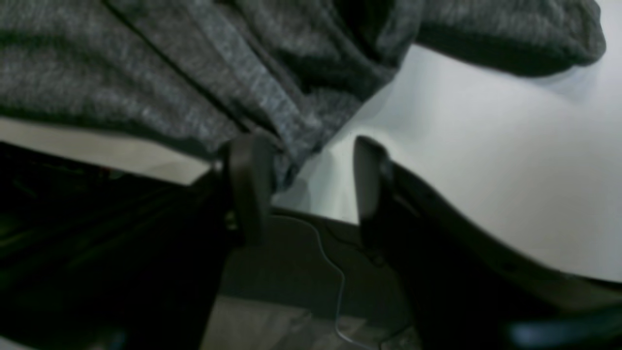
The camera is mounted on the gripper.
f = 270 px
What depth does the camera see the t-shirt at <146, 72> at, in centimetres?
The camera is 11.4 centimetres from the t-shirt at <146, 72>.
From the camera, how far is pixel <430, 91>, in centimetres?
About 14.9 centimetres from the camera.
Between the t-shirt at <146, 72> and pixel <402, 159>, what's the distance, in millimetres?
Around 132 millimetres, point to point.
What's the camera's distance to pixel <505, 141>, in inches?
It's roughly 6.3 inches from the lens.
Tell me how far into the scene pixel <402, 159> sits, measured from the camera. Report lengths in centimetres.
Depth: 15.1 centimetres.
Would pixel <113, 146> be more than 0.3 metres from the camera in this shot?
No.
